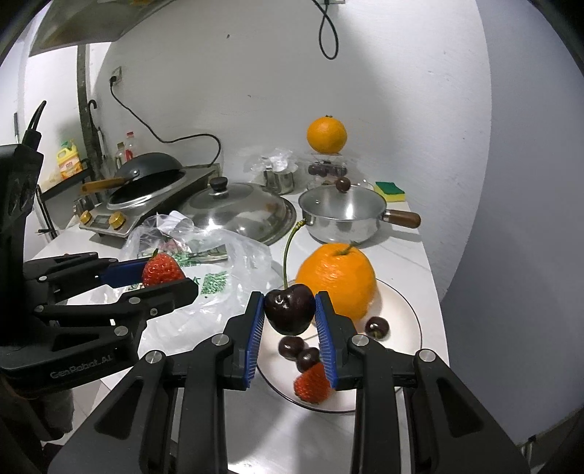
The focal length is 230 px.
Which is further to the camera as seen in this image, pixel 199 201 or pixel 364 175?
pixel 364 175

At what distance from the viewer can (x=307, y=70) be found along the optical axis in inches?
19.88

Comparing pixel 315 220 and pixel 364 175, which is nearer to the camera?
pixel 315 220

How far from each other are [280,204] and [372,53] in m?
0.496

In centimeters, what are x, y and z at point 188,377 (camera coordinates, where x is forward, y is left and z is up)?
(5.5, 3.1, -4.3)

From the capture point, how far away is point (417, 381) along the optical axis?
0.184 feet

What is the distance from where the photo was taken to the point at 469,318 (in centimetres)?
35.7

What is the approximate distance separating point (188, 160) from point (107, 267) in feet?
2.523

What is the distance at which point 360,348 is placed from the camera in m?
0.072

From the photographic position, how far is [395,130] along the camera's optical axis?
0.526 m

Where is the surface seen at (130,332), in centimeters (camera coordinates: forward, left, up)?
(7.5, 7.0, -4.2)

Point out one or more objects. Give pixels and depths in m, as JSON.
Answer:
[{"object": "plate", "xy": [403, 314], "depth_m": 0.229}, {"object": "bag", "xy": [223, 281], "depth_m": 0.341}, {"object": "orange", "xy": [335, 280], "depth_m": 0.206}]

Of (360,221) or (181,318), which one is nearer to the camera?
(181,318)

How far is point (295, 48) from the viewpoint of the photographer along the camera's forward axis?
1.549ft

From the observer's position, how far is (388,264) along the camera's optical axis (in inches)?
13.57

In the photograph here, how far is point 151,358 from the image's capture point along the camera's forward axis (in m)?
0.062

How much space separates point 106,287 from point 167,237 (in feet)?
0.501

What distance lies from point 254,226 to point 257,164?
0.235 meters
